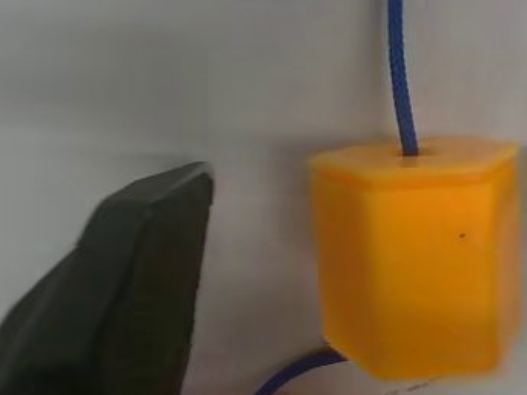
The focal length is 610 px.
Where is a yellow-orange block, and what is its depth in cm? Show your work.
Position in the image: (417, 234)
Edge pixels: (415, 158), (421, 377)
Size in the image = sqrt((421 - 415)^2 + (377 - 158)^2) = 219 px
Physical size ≈ 3.1 cm
Depth = focal length * physical size / size in the image = 610 * 3.1 / 219 = 8.6 cm
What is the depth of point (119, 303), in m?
0.06
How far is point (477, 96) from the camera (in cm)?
10.7
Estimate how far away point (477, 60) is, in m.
0.11
